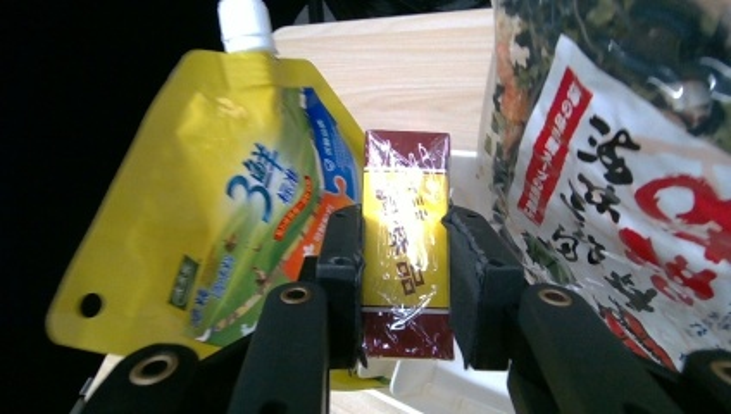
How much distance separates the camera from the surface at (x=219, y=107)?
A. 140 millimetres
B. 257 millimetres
A
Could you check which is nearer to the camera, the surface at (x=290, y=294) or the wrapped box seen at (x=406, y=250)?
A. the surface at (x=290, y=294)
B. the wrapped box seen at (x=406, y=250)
A
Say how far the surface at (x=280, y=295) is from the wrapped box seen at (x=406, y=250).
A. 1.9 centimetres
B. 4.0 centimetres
B
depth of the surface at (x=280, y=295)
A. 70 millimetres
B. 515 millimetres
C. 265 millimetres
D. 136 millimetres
A
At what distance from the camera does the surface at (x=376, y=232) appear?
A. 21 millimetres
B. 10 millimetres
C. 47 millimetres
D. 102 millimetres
D
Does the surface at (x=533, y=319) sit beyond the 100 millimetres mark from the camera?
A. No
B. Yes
A
